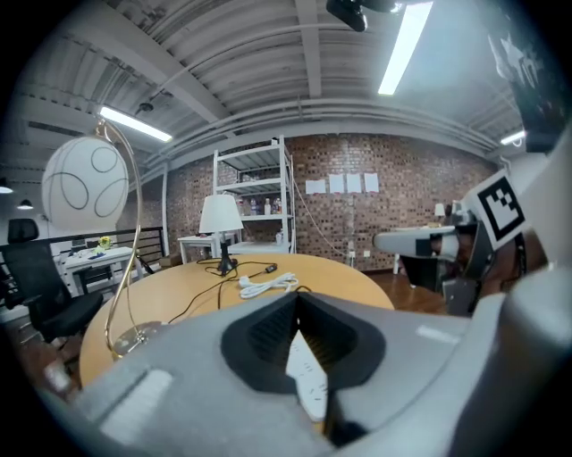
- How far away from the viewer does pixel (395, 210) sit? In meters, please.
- 1.669 m.
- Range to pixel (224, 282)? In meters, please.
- 0.462 m.
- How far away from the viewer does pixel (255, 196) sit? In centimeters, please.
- 198.3 cm.
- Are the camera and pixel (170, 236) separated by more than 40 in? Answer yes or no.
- Yes.
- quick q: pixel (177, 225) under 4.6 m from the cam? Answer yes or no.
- Yes.
